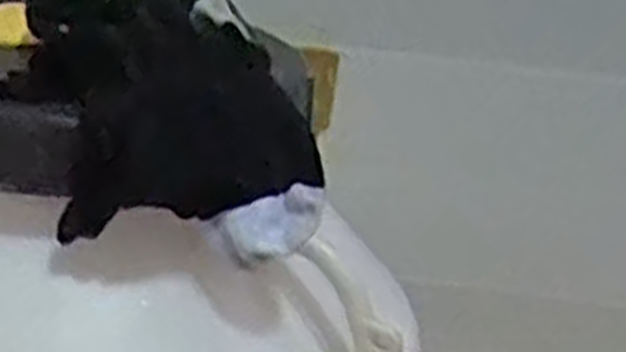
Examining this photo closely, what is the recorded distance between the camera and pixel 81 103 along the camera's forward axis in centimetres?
53.8

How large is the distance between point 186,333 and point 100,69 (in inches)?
5.65

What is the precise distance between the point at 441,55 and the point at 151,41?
435 mm

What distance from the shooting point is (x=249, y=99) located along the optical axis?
1.889ft

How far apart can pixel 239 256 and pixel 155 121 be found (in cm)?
8.2

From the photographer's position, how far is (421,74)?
96.8 cm

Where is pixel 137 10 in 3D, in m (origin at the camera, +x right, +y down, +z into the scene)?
(-0.092, -0.087, 0.571)

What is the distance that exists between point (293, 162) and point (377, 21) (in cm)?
41.5

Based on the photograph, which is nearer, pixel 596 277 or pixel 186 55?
pixel 186 55

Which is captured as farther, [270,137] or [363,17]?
[363,17]

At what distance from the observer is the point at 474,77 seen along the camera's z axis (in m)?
0.94

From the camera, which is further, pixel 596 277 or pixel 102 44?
pixel 596 277

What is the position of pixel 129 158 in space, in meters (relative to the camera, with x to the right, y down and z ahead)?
(-0.092, -0.009, 0.547)

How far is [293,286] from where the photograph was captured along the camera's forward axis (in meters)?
0.65

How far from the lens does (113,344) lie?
1.825ft

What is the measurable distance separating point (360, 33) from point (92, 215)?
0.48 meters

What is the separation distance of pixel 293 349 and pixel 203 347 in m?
0.09

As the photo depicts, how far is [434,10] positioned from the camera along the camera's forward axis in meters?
0.92

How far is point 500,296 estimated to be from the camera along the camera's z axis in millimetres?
1021

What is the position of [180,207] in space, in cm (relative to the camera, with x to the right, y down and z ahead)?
(-6.8, 1.6, 55.9)

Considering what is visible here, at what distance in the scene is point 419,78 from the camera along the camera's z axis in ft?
3.19
